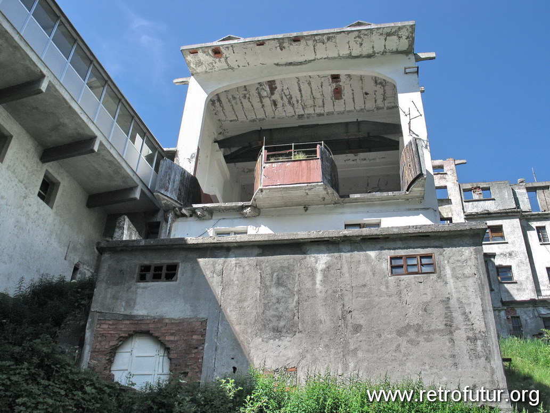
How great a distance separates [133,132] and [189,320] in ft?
28.5

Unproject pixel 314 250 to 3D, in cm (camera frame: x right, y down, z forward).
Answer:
(97, 107, 1247)

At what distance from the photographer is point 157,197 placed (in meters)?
17.5

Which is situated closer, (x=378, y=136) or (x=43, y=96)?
(x=43, y=96)

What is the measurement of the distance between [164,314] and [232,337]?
5.90 feet

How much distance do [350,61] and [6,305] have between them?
14.9 metres

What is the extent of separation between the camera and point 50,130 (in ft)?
50.6

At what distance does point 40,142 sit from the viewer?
51.9 feet

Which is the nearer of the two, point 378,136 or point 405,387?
point 405,387

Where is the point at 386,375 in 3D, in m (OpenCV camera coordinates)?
(2.33, 3.52, 10.62)

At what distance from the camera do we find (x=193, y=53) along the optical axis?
2048 centimetres

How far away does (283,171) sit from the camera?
17.2 metres

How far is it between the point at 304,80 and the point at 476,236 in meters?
11.6

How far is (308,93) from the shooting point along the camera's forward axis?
72.1 feet

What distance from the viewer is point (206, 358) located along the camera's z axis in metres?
11.5

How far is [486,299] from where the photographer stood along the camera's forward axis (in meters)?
11.2

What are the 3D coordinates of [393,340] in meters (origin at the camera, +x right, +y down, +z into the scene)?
(2.55, 2.89, 11.04)

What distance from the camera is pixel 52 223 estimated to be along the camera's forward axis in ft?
52.9

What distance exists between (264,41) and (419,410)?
14.9 metres

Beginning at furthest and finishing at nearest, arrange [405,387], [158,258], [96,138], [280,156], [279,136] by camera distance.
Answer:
[279,136], [280,156], [96,138], [158,258], [405,387]

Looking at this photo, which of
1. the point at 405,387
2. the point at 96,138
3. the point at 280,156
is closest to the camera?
the point at 405,387

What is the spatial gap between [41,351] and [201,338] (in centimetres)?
336

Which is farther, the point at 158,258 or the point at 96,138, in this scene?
the point at 96,138
